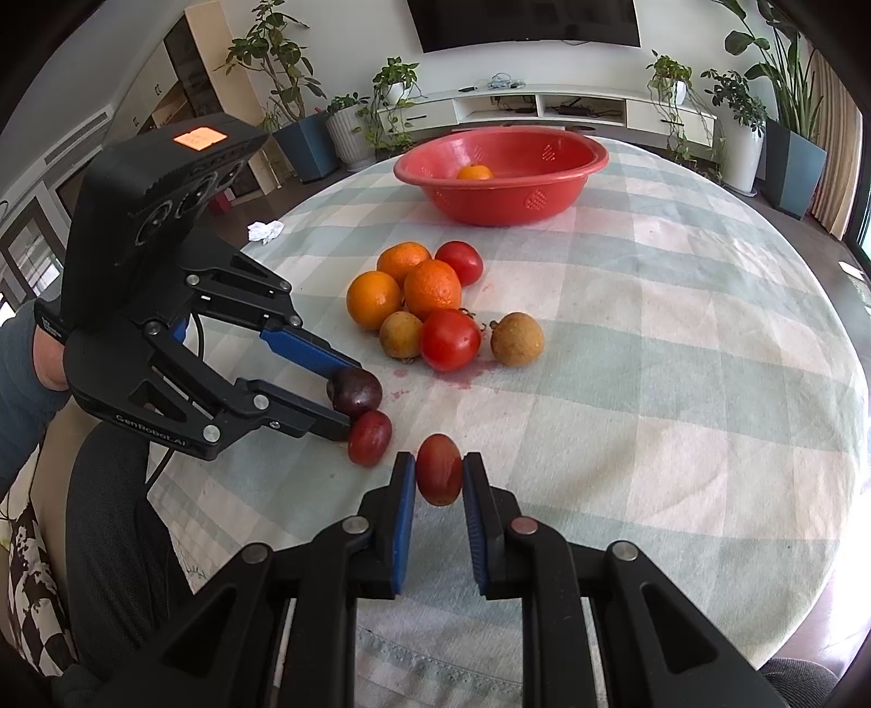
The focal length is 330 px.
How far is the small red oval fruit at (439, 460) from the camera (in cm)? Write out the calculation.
Real size ≈ 2.7 cm
Edges: (439, 433), (439, 505)
Size in the image = 505 − 433 = 72 px
Depth = focal length × real size ÷ size in the image = 330 × 2.7 ÷ 72 = 12.4 cm
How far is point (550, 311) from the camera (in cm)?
19.2
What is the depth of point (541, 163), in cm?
29.8
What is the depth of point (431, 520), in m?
0.134
